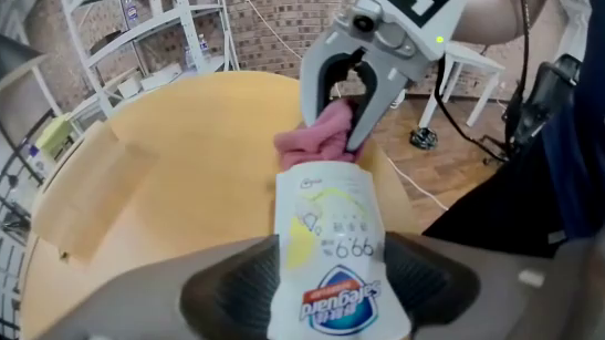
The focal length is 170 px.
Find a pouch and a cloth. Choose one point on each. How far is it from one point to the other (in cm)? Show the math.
Pouch: pixel (334, 259), depth: about 7.9 cm
Cloth: pixel (313, 138), depth: about 12.3 cm
Offset in the image plane: about 6.8 cm
Depth offset = 12.3 - 7.9 = 4.4 cm
Total distance = sqrt(offset in the image plane^2 + depth offset^2) = sqrt(6.8^2 + 4.4^2) = 8.1 cm
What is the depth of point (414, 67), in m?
0.12
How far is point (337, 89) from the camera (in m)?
1.69
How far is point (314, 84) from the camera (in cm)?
13.8
